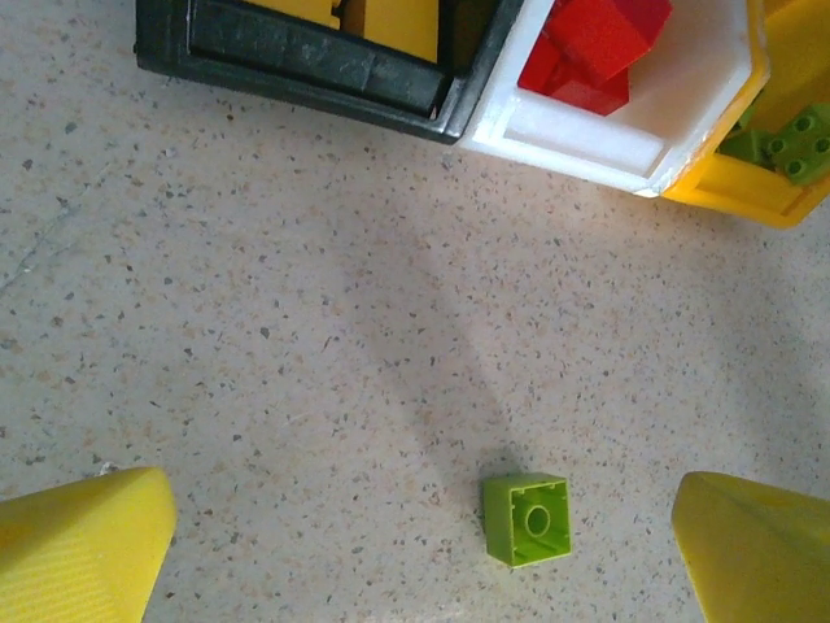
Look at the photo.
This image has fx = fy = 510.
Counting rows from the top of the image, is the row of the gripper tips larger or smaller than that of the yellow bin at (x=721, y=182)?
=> larger
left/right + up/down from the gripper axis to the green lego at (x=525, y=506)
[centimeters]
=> 4.4 right, then 9.8 down
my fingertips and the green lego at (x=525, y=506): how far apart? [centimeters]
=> 13.7
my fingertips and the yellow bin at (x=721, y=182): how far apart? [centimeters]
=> 26.1
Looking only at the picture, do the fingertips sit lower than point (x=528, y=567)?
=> no
